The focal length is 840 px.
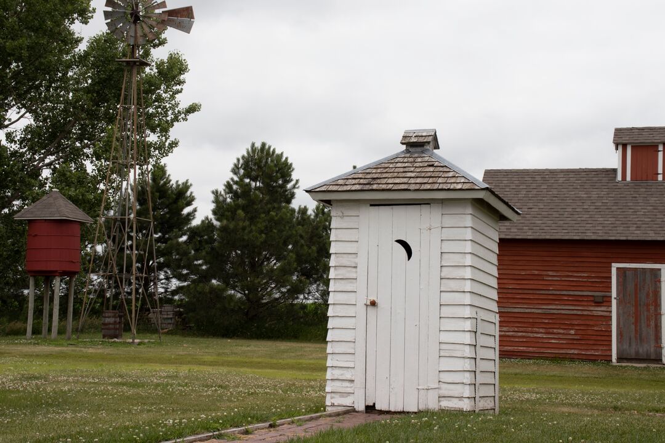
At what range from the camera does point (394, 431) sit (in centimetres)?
743

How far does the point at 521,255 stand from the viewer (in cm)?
2409

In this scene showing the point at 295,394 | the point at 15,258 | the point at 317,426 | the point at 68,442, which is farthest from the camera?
the point at 15,258

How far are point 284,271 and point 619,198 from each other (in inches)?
572

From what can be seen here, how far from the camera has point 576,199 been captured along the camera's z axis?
25469 millimetres

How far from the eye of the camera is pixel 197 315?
35.5m

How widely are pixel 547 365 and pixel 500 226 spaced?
4517 millimetres

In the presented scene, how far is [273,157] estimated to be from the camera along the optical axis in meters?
36.9

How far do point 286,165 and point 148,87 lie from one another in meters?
6.78

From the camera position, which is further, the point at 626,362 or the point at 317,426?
the point at 626,362

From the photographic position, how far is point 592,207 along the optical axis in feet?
81.5

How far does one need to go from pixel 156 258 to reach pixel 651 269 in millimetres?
23087

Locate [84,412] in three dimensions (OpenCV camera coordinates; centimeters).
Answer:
(-294, 226, 994)

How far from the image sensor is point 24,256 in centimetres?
3334

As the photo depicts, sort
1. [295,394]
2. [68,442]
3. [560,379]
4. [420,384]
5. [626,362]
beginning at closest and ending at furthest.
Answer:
[68,442], [420,384], [295,394], [560,379], [626,362]

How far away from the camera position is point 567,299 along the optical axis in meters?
23.7

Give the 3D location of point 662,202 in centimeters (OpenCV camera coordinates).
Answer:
(962, -55, 2455)

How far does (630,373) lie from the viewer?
67.4 ft

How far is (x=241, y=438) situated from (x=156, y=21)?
75.5ft

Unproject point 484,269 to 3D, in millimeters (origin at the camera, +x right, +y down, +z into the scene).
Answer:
(1897, 597, 10516)

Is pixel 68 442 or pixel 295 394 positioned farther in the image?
pixel 295 394

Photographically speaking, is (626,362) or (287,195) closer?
(626,362)

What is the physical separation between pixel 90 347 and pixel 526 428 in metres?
18.3
